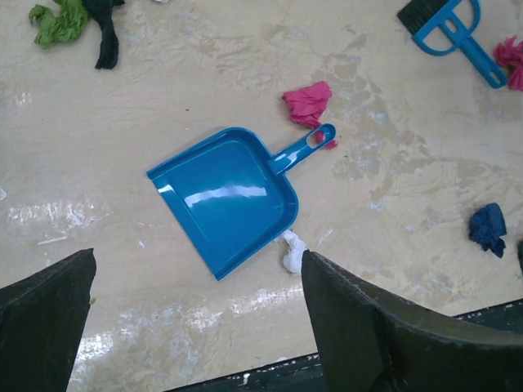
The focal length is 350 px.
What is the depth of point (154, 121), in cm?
35.2
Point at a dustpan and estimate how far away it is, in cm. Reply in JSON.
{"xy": [225, 196], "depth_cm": 35.7}
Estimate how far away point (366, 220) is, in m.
0.387
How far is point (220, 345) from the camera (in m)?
0.347
